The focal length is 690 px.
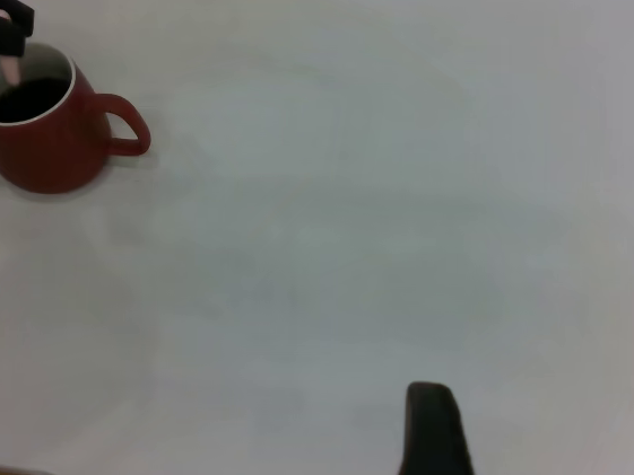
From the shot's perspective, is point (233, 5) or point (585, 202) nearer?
point (585, 202)

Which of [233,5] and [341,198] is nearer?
[341,198]

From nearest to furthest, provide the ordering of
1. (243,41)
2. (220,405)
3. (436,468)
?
(436,468) < (220,405) < (243,41)

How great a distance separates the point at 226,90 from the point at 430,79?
0.604 feet

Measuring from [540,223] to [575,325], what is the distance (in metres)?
0.088

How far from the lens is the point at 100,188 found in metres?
0.562

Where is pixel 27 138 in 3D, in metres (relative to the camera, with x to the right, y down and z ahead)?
(-0.206, -0.071, 0.493)

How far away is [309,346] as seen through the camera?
1.645 ft

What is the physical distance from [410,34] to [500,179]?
0.577ft

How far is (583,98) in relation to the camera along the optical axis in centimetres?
62.2

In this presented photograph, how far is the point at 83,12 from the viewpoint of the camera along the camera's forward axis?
65.4 centimetres

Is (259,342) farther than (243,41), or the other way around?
(243,41)

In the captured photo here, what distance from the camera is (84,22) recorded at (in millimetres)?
649

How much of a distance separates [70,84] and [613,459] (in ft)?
1.510

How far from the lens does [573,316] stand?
0.520 meters

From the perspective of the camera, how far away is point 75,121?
1.678ft

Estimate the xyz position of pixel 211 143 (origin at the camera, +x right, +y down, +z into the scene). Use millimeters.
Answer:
(-90, -80, 586)

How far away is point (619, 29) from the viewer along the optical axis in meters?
0.665

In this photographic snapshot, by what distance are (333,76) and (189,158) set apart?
6.07 inches

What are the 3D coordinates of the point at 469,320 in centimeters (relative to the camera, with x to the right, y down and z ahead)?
(11.4, 6.3, 51.5)

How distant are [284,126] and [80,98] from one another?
0.170 m

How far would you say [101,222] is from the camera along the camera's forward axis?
547 millimetres

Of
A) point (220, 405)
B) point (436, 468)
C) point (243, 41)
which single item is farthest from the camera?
point (243, 41)
